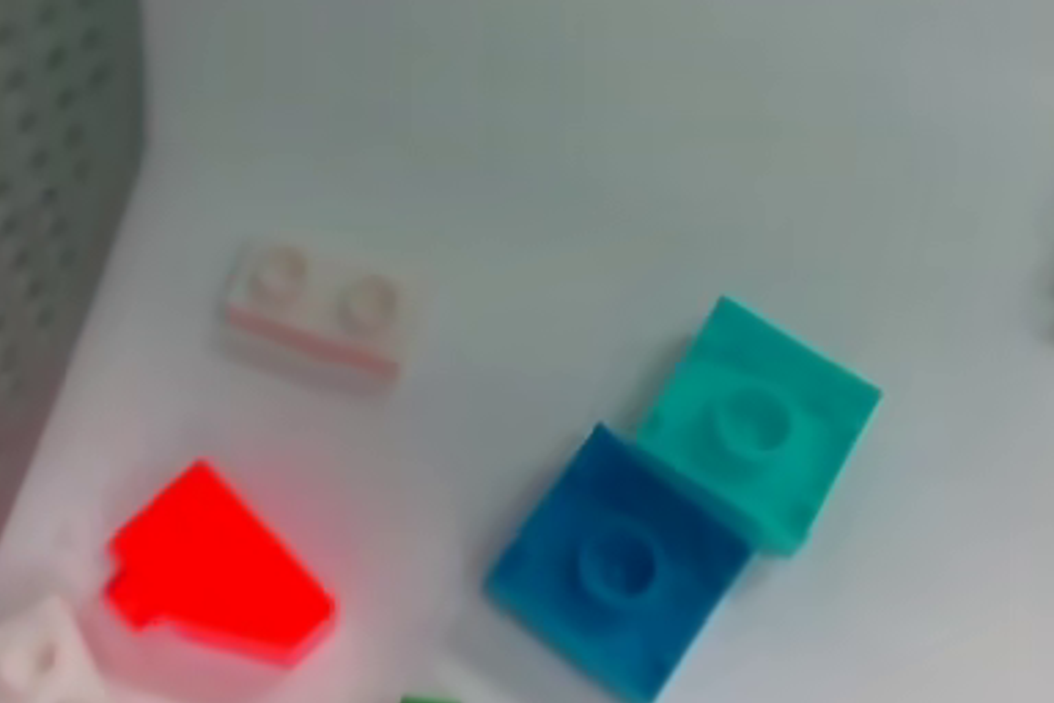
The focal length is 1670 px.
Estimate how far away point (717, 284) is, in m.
0.30
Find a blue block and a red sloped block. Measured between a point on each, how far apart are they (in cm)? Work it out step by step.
Blue block: at (618, 569), depth ≈ 26.7 cm
Red sloped block: at (204, 569), depth ≈ 25.5 cm
Difference across the image ≈ 6.4 cm
Depth difference = 26.7 - 25.5 = 1.2 cm
Straight-line distance = sqrt(difference across the image^2 + depth difference^2) = sqrt(6.4^2 + 1.2^2) = 6.5 cm
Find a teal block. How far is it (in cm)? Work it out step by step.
Location: (758, 418)
Edge pixels: (670, 378), (836, 479)
Span in pixels = sqrt((836 - 670)^2 + (479 - 378)^2) = 194 px
Real span ≈ 3.2 cm
Distance = focal length * real span / span in pixels = 1670 * 3.2 / 194 = 27.5 cm
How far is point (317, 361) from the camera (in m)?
0.29
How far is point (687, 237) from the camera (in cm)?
30.5
